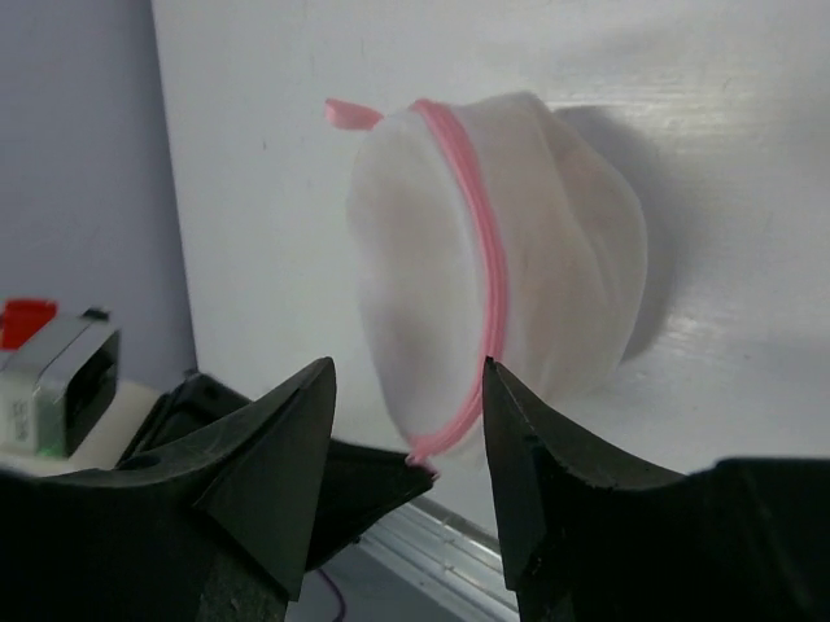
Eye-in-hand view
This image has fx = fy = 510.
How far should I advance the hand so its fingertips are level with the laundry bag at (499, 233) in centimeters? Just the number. 6.6
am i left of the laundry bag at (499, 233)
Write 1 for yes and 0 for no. 1
